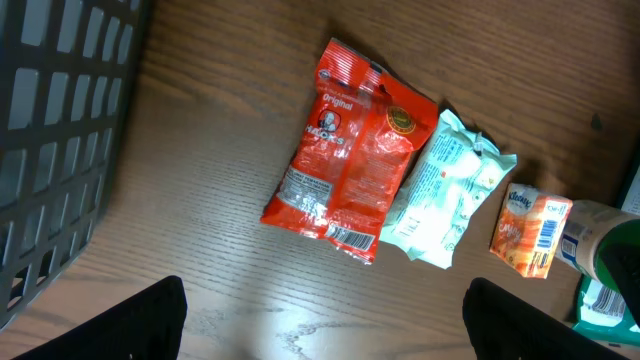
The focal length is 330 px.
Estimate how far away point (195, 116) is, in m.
0.282
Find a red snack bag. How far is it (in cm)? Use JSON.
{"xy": [372, 121], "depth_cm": 26.0}
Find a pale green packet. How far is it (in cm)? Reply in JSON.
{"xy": [456, 176], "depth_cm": 28.4}
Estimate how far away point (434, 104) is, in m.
0.285
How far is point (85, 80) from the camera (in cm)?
17.9
